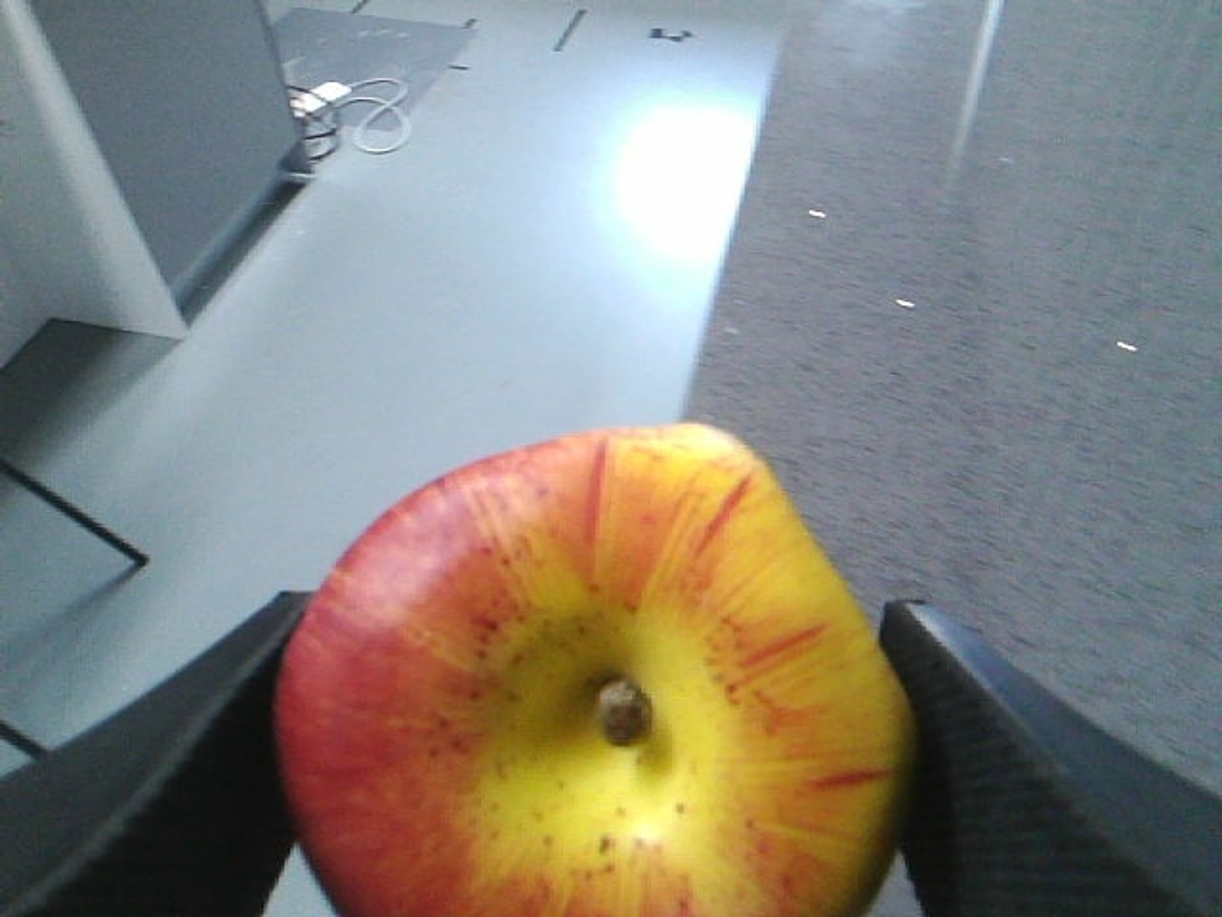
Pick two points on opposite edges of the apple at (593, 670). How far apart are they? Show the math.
Actual size ≈ 6.2 cm
Endpoints: (283, 670), (890, 670)
Size in pixels = 890 - 283 = 607 px
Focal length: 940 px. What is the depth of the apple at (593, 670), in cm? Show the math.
Depth = focal length * actual size / size in pixels = 940 * 6.2 / 607 = 9.6 cm
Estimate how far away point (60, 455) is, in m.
1.732
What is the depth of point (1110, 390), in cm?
61.7
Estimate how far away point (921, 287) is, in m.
0.695
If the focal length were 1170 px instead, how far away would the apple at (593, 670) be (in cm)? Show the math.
Depth = focal length * actual size / size in pixels = 1170 * 6.2 / 607 = 12.0 cm
